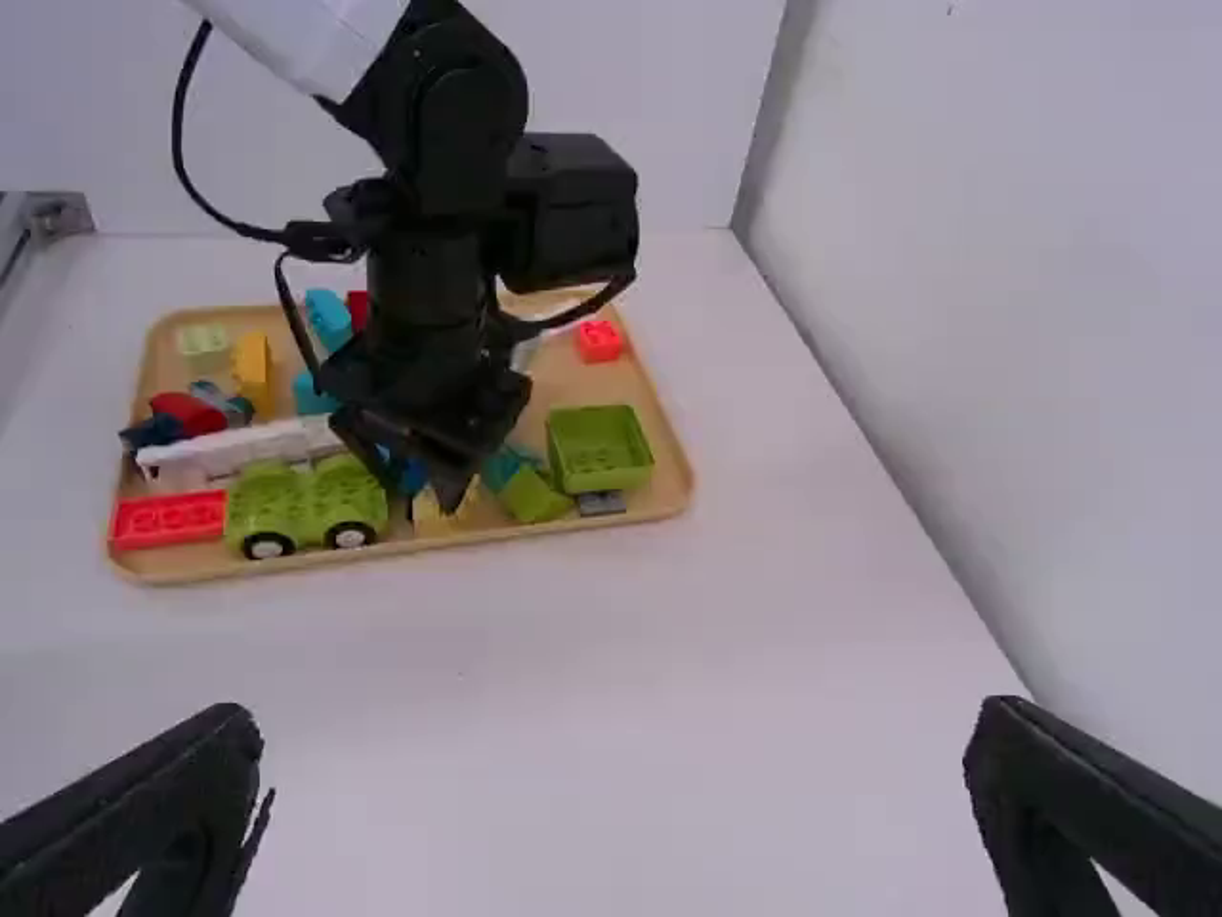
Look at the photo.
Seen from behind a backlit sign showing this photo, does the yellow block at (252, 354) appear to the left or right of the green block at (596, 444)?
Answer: right
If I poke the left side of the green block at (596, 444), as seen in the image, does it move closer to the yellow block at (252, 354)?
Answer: no
